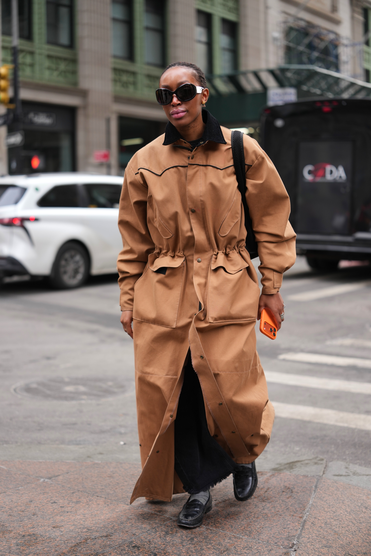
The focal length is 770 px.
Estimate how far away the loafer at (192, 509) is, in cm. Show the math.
Endpoints: (209, 491), (185, 527)
True size ≈ 15.6 cm
Size in pixels = √((209 - 185)² + (527 - 491)²) = 43 px
Depth = focal length × true size / size in pixels = 770 × 15.6 / 43 = 279.3 cm
